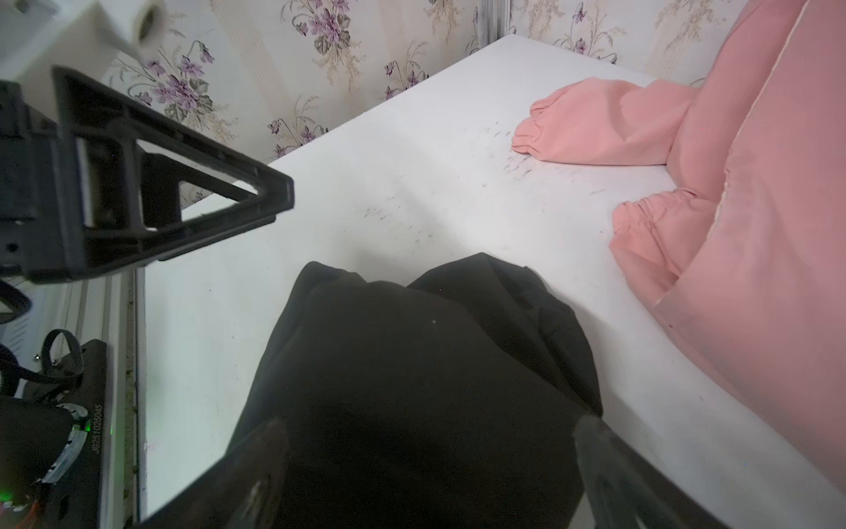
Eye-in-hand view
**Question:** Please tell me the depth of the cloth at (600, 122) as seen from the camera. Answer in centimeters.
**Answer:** roughly 31.6 centimeters

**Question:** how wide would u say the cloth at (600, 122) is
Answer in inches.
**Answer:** roughly 3.9 inches

